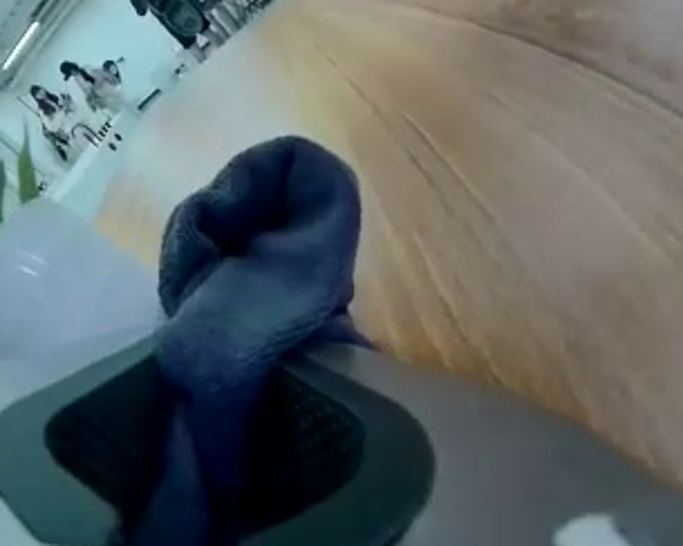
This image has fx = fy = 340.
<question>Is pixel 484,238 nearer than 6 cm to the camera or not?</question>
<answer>no</answer>
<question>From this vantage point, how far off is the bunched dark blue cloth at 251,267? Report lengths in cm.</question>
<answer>around 7.7 cm</answer>
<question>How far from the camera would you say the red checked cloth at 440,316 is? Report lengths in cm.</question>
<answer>no red checked cloth in this image</answer>
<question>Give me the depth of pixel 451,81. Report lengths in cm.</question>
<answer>around 19.0 cm</answer>
